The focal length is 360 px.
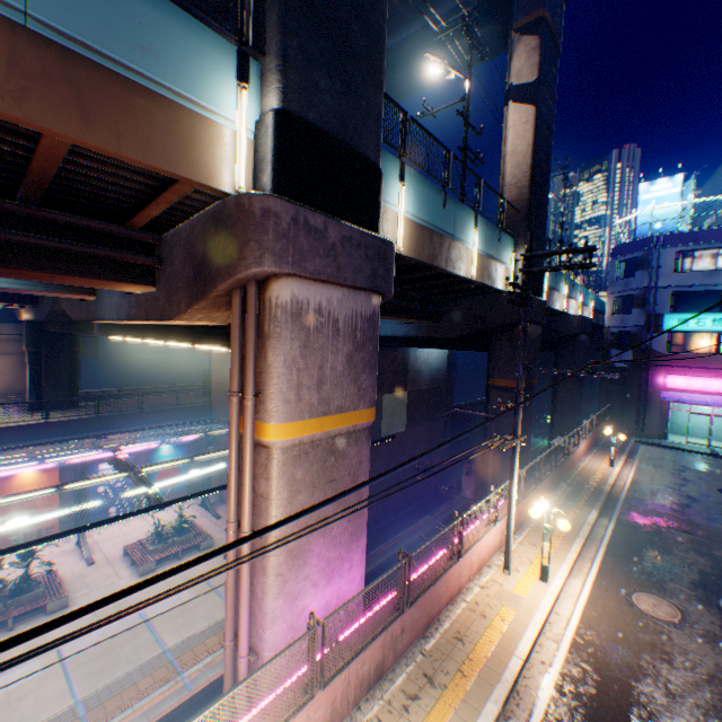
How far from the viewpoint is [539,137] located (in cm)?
1708

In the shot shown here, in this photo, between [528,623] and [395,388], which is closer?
[528,623]

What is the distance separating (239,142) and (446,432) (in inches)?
1364

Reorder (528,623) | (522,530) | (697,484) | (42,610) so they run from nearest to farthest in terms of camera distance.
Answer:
(528,623) → (522,530) → (42,610) → (697,484)

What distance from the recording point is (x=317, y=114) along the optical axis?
7070 millimetres

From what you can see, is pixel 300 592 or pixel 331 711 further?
pixel 300 592

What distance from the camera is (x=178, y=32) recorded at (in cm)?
571

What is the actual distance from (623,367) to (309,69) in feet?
110

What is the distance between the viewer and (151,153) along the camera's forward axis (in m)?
5.58

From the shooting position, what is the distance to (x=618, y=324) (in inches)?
1208

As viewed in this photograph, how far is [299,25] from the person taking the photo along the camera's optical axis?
21.7 feet

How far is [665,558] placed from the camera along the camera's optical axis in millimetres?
12250

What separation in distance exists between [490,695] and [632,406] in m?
29.4

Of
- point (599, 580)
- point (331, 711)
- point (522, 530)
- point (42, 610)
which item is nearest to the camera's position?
point (331, 711)

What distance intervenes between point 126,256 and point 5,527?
856 inches

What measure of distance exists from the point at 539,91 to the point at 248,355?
18932 mm

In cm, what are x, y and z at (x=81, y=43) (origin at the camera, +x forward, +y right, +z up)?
(485, -375, 427)

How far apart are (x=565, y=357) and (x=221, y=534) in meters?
27.7

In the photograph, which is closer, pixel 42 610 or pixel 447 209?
pixel 447 209

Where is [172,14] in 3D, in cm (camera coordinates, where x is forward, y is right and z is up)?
(562, -294, 540)

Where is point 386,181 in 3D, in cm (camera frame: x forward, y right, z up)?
(983, 69, 490)

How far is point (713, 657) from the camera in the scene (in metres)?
8.37

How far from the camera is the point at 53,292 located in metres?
11.6
